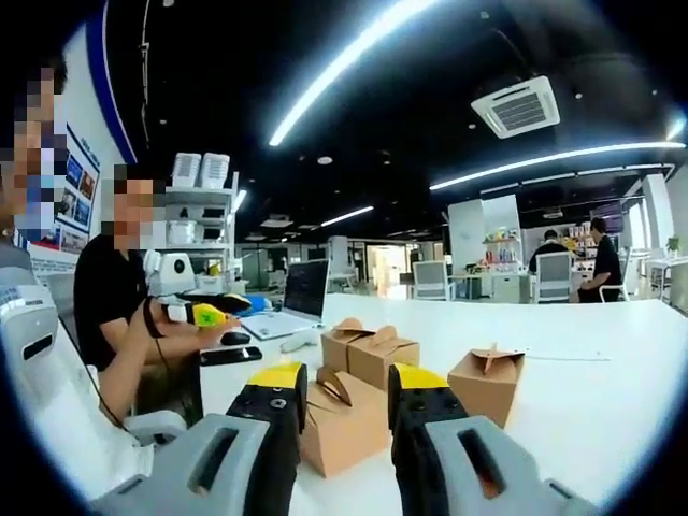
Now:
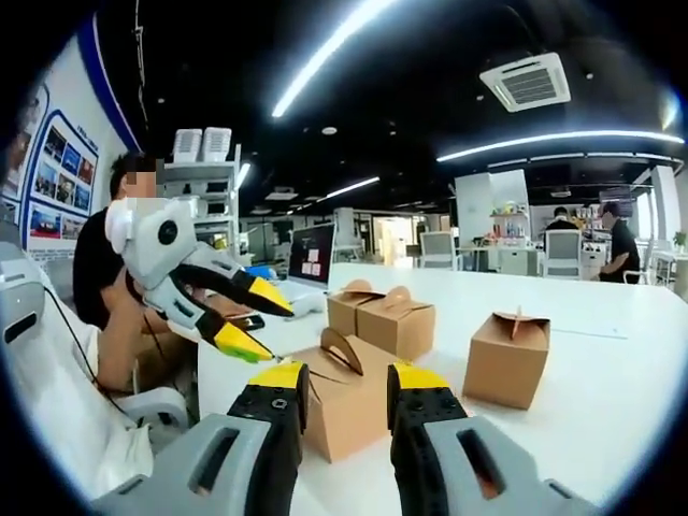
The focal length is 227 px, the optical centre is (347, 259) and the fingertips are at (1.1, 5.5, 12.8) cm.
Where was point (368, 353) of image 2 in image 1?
[356, 387]
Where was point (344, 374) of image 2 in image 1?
[335, 405]
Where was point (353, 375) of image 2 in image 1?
[343, 406]
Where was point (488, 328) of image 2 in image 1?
[465, 364]
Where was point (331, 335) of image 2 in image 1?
[325, 372]
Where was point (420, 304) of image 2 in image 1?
[406, 341]
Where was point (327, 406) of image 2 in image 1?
[321, 429]
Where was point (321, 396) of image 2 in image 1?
[317, 420]
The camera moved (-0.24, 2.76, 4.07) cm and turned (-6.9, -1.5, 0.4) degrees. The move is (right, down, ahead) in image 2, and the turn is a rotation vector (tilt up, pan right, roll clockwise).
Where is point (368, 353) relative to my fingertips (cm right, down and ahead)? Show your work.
In image 1: (356, 387)
Lens distortion: too large to triangulate
Depth by eye ≈ 21.3 cm
Right of the camera ≈ 2.0 cm
Down from the camera ≈ 9.4 cm
Offset = (right, down, depth) - fingertips = (2.0, 9.4, 21.3) - (1.1, 5.5, 12.8) = (0.9, 3.9, 8.5) cm
Between the fingers? no
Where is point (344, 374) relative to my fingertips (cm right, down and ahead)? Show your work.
In image 1: (335, 405)
Lens distortion: too large to triangulate
Depth by eye ≈ 17.5 cm
Right of the camera ≈ -0.3 cm
Down from the camera ≈ 9.8 cm
Offset = (right, down, depth) - fingertips = (-0.3, 9.8, 17.5) - (1.1, 5.5, 12.8) = (-1.4, 4.3, 4.7) cm
Between the fingers? no
